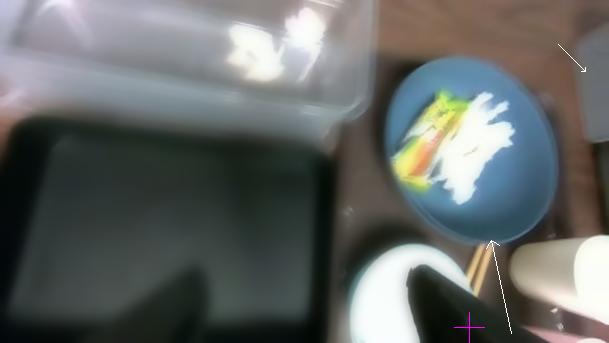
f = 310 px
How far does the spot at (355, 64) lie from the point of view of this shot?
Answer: 0.25 m
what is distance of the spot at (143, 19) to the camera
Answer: 0.32 m
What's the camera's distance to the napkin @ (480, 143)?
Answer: 0.34 m
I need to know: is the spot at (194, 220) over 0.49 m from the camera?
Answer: no
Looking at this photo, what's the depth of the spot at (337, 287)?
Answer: 0.30 m
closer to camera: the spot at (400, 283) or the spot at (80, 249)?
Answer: the spot at (80, 249)
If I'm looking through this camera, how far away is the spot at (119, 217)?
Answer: 0.28 m
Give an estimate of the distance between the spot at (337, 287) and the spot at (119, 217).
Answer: 0.21 m
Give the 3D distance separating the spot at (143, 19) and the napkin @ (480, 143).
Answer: 0.38 m
